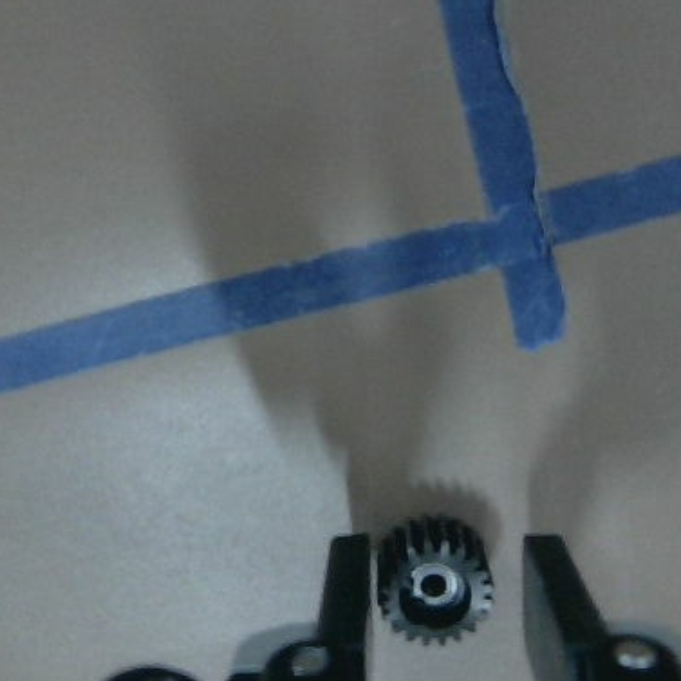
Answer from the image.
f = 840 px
end effector tip to the bearing gear distance = 0.002 metres
